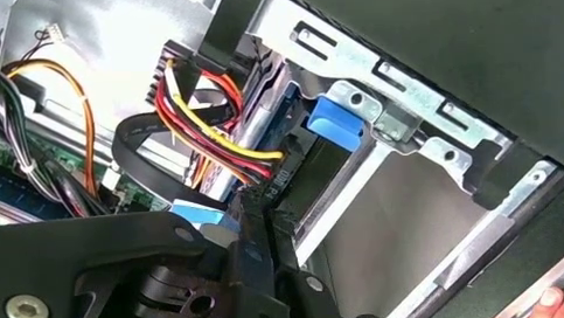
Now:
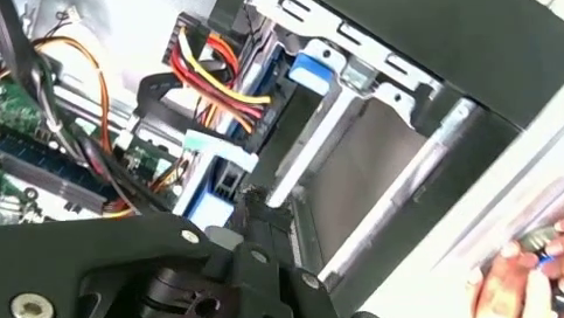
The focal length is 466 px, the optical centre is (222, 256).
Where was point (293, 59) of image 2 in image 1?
[313, 103]
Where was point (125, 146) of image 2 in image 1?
[112, 185]
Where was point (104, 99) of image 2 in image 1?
[89, 131]
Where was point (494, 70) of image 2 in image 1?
out of view
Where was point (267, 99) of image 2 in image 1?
[278, 155]
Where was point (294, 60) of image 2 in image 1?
[314, 105]
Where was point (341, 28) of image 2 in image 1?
[379, 68]
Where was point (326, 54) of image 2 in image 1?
[356, 99]
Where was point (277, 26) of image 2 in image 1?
[290, 61]
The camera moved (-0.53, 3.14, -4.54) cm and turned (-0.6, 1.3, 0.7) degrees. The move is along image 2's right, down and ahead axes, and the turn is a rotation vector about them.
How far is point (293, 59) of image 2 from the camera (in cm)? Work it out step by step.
In image 1: (313, 103)
Lens distortion: small
Without the rotation = (313, 103) rotated by (0.6, -1.3, -0.7) degrees = (300, 97)
Shift in y = 97 - 59 = 38 px
Pixels from centre = 97 - 256 = -159 px
Depth = (focal length · move down - pixels from centre · move ahead) / shift = (466 · 3.14 - (-159) · (-4.54)) / 38 = (1463.24 - 721.86) / 38 = 741.38 / 38 = 19.5 cm
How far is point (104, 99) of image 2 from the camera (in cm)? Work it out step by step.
In image 1: (89, 131)
Lens distortion: small
Without the rotation = (89, 131) rotated by (0.6, -1.3, -0.7) degrees = (76, 127)
Shift in x = 76 - 104 = -28 px
Pixels from centre = 76 - 222 = -146 px
Depth = (focal length · move right - pixels from centre · move ahead) / shift = (466 · (-0.53) - (-146) · (-4.54)) / (-28) = (-246.98 - 662.84) / (-28) = -909.82 / (-28) = 32.5 cm
